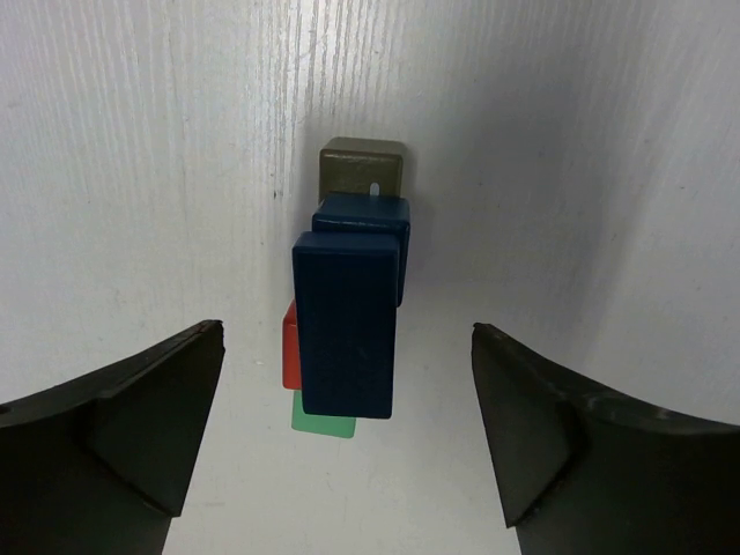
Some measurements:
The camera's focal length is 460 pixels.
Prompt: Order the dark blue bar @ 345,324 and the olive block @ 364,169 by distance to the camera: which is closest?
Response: the dark blue bar

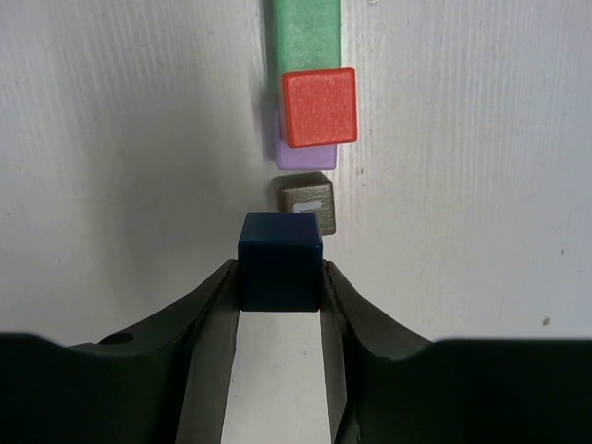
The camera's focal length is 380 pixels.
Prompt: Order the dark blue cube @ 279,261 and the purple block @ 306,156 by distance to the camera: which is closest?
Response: the dark blue cube

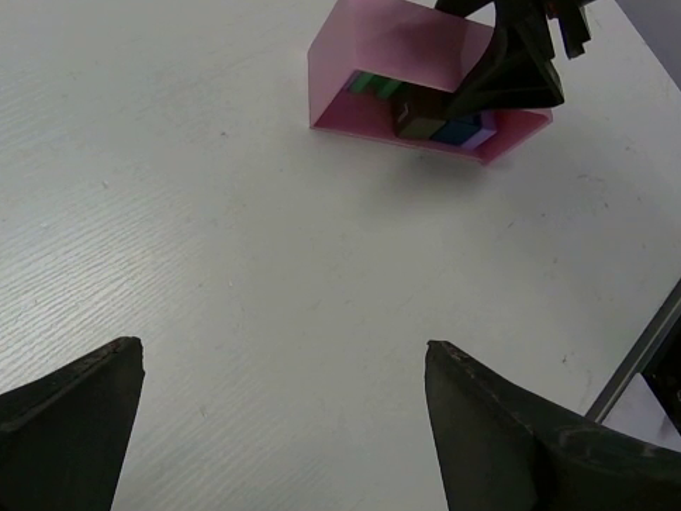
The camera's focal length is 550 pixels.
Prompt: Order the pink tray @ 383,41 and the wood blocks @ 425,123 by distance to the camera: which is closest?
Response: the pink tray

